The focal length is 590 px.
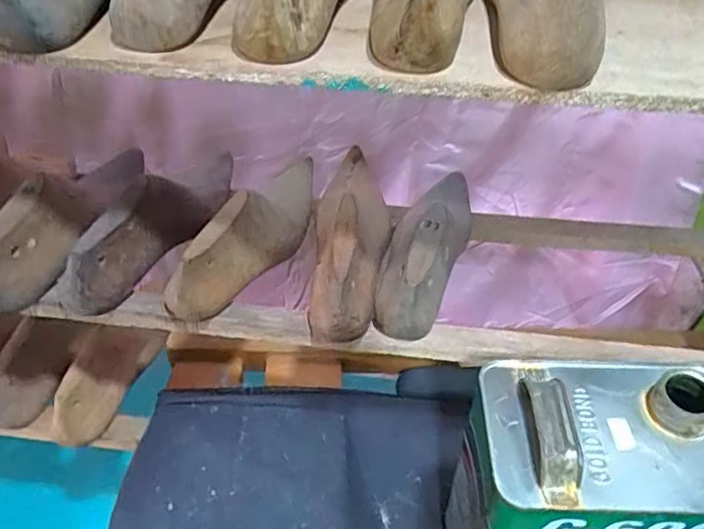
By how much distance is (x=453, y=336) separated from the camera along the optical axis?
20.35 inches

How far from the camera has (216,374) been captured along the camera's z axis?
68.7 cm

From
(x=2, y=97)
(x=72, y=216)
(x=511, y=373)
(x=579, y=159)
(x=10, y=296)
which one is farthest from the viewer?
(x=579, y=159)

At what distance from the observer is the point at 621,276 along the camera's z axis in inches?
37.23

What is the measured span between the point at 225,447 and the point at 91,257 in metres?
0.248

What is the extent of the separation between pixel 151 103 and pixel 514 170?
23.07 inches

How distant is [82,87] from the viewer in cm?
78.1

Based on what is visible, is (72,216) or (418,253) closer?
(418,253)

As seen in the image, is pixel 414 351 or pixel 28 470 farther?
pixel 28 470

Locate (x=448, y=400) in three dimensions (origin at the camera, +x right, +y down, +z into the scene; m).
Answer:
(0.107, 0.150, 0.652)

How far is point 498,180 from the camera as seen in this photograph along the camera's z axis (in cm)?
101.0

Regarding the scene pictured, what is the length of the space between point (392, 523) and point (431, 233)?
30.5 cm

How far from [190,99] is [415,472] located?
0.563 meters

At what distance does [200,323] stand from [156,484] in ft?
0.623

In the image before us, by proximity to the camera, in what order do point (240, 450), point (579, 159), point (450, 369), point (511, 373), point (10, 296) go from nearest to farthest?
1. point (511, 373)
2. point (10, 296)
3. point (240, 450)
4. point (450, 369)
5. point (579, 159)

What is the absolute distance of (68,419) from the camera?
0.616 metres

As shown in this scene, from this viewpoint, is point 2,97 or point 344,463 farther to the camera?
point 2,97

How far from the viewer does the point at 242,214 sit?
51.7cm

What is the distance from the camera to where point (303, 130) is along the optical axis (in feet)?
3.077

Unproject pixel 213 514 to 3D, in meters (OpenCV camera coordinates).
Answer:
(-0.132, 0.239, 0.563)

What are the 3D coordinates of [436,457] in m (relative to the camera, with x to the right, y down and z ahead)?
(0.091, 0.207, 0.631)

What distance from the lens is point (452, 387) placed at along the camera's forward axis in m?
0.671

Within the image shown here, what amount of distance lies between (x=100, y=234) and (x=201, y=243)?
81 mm
